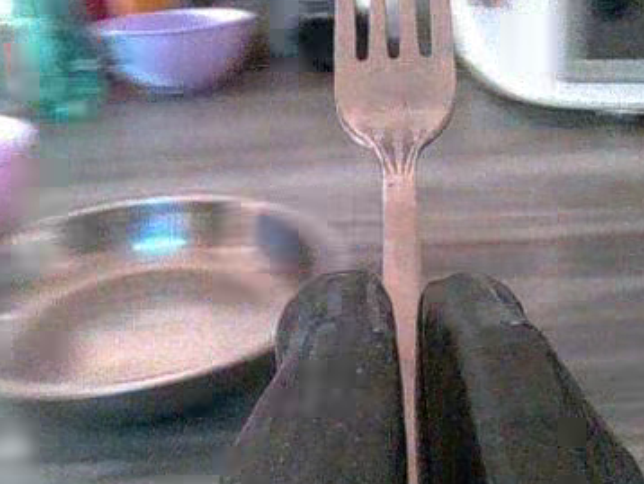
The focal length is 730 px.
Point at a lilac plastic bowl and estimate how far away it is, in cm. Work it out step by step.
Pixel: (166, 58)
Edge pixels: (110, 54), (246, 46)
Size in pixels = √((246 − 110)² + (54 − 46)²) = 136 px
True size ≈ 12.1 cm
Distance from the camera = focal length × true size / size in pixels = 730 × 12.1 / 136 = 64.9 cm
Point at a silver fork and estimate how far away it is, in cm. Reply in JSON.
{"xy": [393, 101], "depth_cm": 12.5}
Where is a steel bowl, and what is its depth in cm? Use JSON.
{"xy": [130, 308], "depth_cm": 30.4}
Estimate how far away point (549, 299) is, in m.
0.306
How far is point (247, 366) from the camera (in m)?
0.235
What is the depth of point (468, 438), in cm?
6.6
